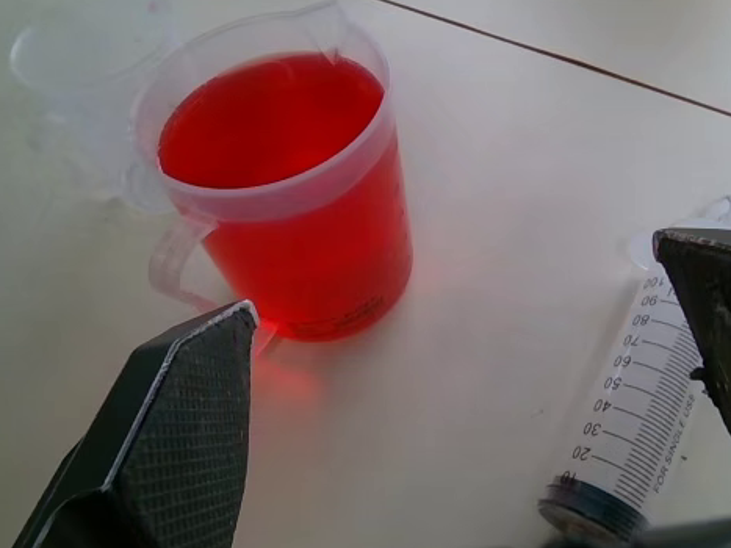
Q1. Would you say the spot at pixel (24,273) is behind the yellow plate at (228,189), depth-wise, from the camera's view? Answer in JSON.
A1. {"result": null}

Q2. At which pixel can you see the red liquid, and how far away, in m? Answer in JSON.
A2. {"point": [273, 121], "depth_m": 0.225}

